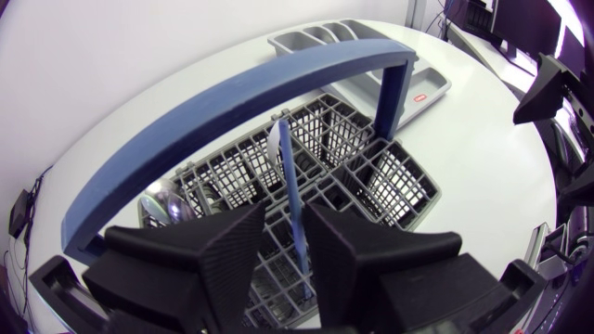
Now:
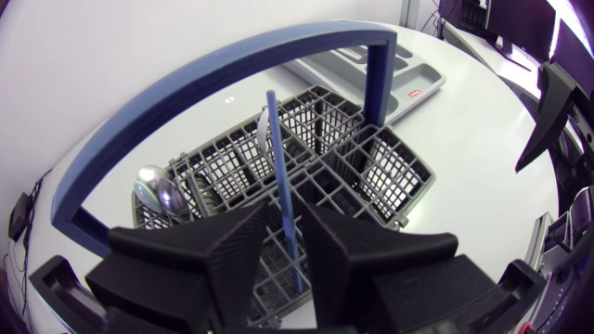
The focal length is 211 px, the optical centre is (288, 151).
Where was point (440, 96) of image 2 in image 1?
[445, 102]
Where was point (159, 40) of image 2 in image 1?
[162, 37]
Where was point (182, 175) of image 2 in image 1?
[189, 184]
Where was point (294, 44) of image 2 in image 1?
[320, 73]
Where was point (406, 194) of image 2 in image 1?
[412, 210]
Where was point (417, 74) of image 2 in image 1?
[422, 78]
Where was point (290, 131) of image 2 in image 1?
[299, 142]
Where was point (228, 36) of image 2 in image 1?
[233, 33]
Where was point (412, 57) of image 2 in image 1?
[418, 61]
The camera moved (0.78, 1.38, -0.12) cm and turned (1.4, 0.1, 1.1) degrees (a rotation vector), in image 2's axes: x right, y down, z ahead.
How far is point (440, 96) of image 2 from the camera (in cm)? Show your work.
In image 1: (445, 102)
Lens distortion: too large to triangulate
Depth ≈ 36.5 cm
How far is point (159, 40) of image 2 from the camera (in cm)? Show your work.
In image 1: (162, 37)
Lens distortion: too large to triangulate
Depth ≈ 44.4 cm
